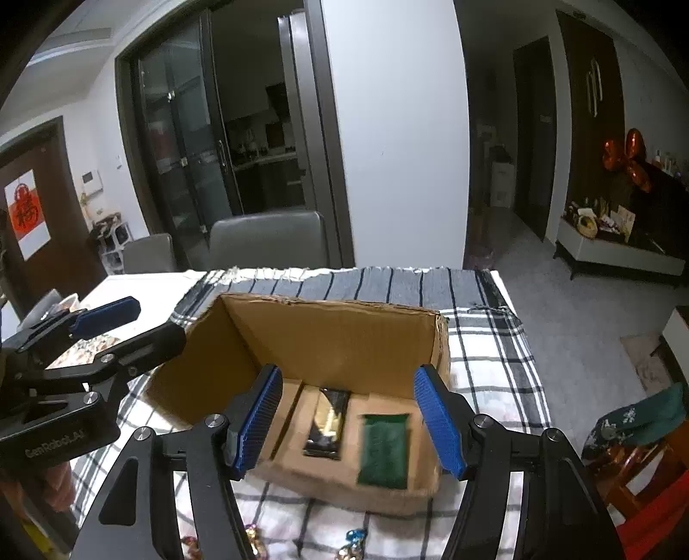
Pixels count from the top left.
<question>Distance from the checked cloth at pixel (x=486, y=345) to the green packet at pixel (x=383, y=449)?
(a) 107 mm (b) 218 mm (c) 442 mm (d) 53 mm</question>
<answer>b</answer>
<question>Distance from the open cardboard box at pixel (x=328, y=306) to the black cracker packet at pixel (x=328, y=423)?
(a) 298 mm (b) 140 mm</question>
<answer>b</answer>
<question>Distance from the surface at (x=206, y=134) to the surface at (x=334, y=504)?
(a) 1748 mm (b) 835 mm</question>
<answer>a</answer>
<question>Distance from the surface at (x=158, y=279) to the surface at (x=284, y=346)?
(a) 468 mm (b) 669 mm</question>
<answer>b</answer>
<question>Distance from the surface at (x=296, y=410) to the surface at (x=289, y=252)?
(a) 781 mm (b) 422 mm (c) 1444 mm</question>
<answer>b</answer>
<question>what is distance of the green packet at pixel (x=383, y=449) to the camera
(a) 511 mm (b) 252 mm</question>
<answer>b</answer>
